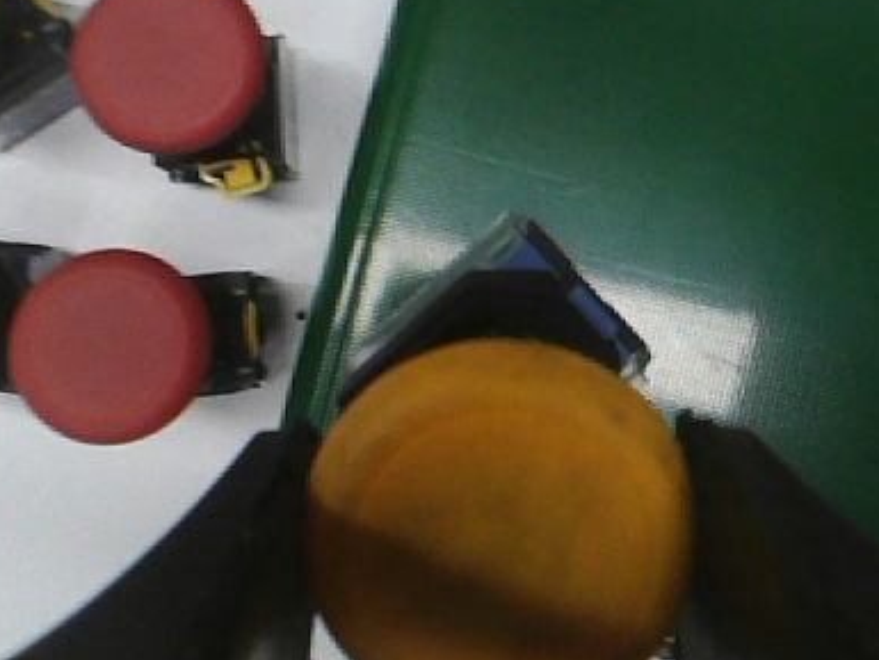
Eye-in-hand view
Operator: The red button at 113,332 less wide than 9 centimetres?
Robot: yes
